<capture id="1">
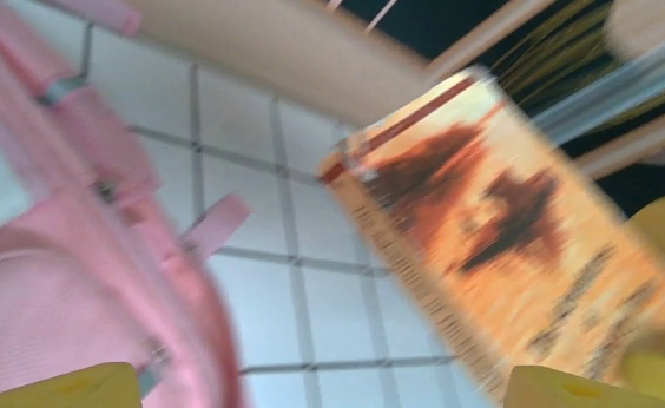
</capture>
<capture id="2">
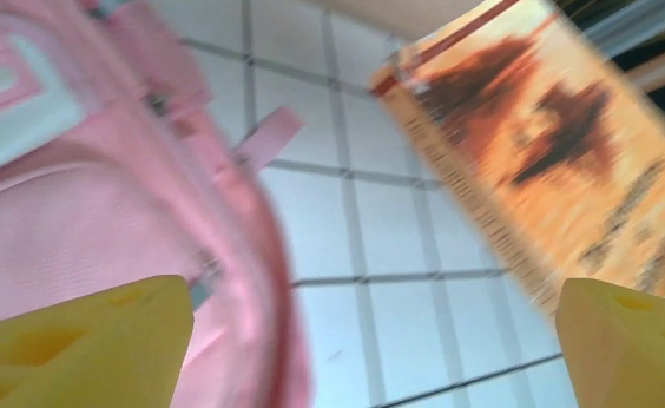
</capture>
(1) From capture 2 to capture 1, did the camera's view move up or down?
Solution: Up.
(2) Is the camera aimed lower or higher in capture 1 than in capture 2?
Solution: Higher.
